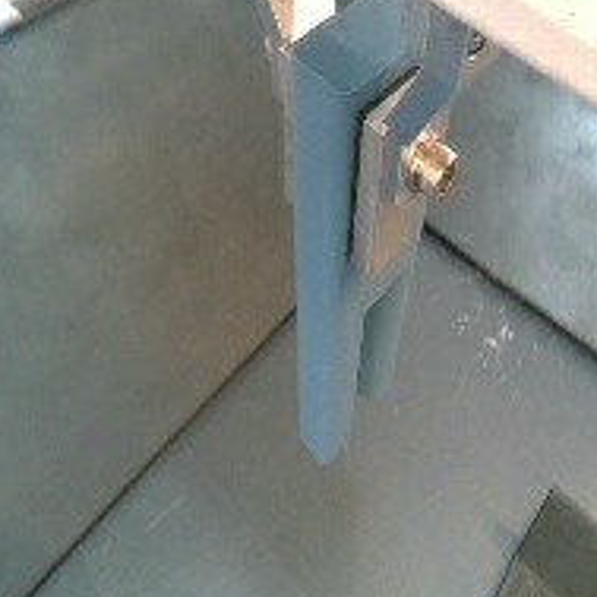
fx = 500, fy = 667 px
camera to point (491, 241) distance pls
About 412 millimeters.
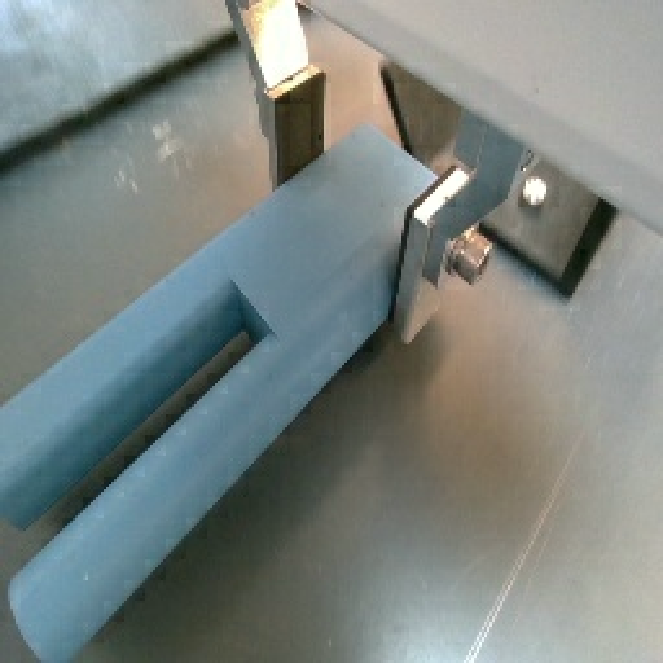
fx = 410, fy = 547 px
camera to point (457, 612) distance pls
About 111 millimeters.
